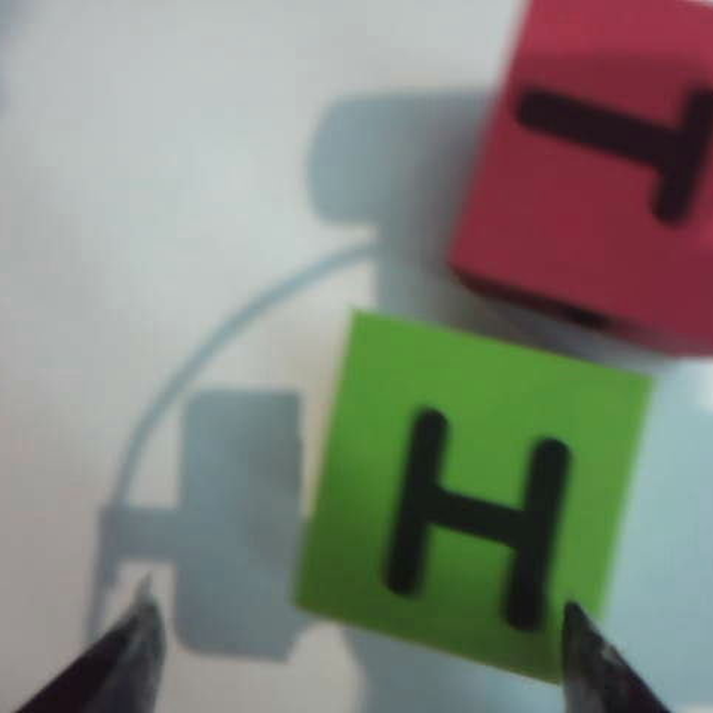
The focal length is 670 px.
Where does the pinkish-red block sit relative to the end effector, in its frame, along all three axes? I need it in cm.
4.4 cm right, 5.1 cm up, 4.5 cm forward
